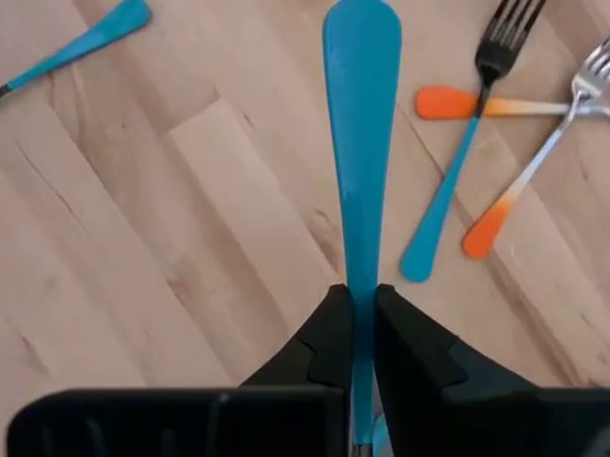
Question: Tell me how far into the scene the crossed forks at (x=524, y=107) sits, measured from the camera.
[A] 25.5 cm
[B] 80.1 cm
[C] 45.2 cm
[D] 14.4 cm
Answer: [A] 25.5 cm

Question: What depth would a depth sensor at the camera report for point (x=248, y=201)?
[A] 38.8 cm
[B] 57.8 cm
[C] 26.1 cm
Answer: [C] 26.1 cm

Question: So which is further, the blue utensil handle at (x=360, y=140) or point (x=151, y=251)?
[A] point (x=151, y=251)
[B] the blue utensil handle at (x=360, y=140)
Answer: [A] point (x=151, y=251)

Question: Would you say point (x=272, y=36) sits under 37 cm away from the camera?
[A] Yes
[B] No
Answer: [A] Yes

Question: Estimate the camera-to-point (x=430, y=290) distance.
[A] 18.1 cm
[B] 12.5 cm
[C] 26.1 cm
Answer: [C] 26.1 cm

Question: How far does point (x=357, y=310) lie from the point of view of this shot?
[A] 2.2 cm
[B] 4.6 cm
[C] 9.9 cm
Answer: [C] 9.9 cm

